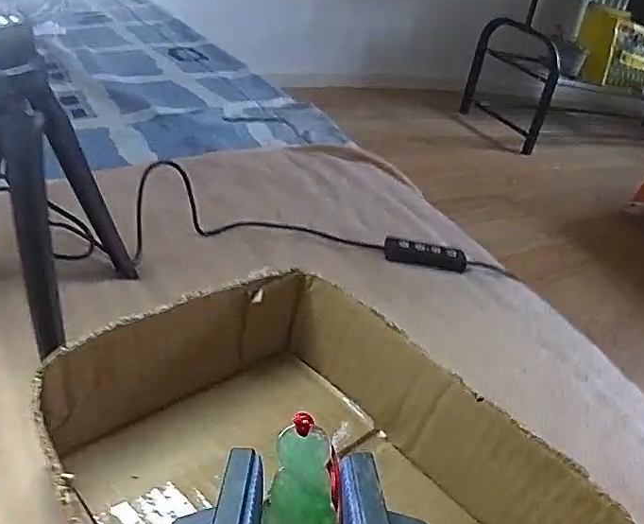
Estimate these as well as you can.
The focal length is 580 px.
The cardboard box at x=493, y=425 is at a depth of 10.3 inches.
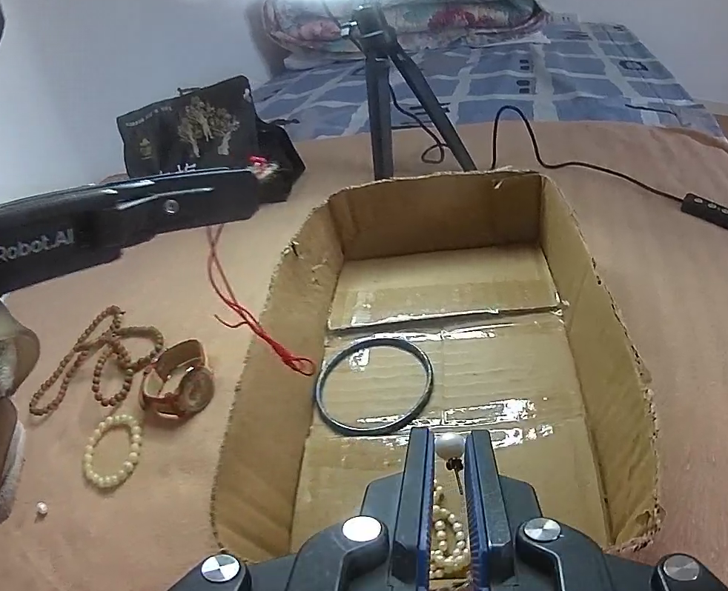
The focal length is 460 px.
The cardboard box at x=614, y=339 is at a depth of 7.3 inches.
